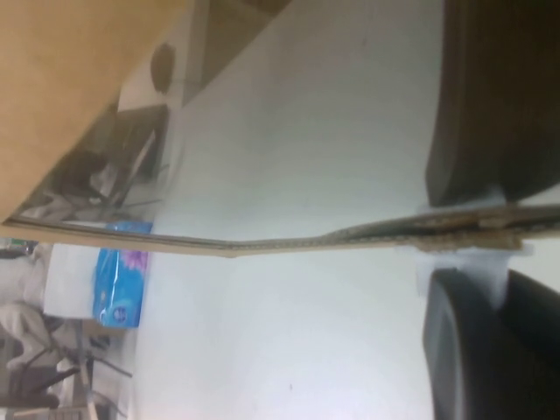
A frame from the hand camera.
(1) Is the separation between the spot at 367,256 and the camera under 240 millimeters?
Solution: No.
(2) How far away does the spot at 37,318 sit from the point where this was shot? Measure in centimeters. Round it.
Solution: 101 centimeters.
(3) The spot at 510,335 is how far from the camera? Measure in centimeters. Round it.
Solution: 9 centimeters.
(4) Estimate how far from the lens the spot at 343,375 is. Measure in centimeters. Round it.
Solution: 42 centimeters.
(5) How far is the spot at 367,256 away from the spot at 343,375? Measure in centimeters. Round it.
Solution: 10 centimeters.
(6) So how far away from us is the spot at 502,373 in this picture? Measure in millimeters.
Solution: 76 millimeters.
